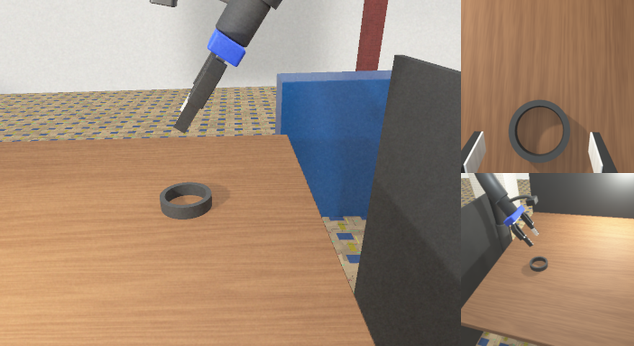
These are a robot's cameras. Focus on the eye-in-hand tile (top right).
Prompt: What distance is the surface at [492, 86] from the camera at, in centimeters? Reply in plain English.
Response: The depth of the surface at [492, 86] is 34.0 cm.

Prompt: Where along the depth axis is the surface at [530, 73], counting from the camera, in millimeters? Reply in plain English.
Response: From the lens, the surface at [530, 73] is about 344 mm away.

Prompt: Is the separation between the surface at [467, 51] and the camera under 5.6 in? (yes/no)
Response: No

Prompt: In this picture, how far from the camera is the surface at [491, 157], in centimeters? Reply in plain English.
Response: The distance between the lens and the surface at [491, 157] is 31.7 cm.

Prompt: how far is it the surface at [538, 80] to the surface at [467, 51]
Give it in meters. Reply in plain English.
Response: The distance separating the surface at [538, 80] and the surface at [467, 51] is roughly 0.138 m.

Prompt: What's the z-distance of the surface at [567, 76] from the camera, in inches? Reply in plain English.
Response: From the viewpoint of this photo, the surface at [567, 76] is 13.5 in away.

